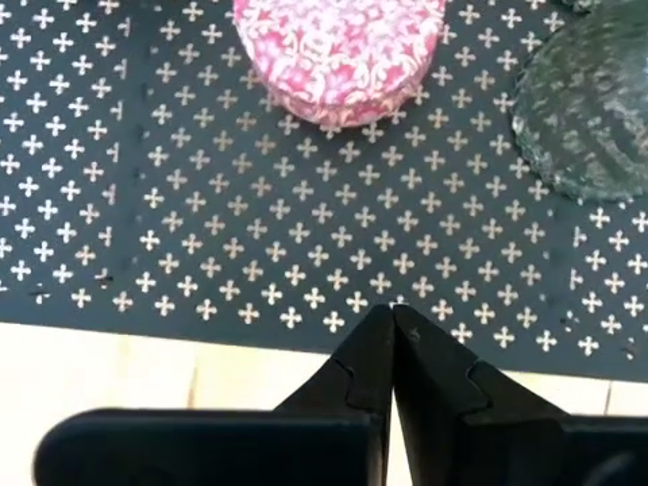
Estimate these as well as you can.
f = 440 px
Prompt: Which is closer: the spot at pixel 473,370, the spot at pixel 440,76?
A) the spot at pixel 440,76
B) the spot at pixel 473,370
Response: B) the spot at pixel 473,370

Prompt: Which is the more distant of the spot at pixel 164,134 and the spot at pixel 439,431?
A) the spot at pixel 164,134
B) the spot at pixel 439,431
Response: A) the spot at pixel 164,134

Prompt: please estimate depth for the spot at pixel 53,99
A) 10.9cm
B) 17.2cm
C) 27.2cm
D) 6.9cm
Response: B) 17.2cm

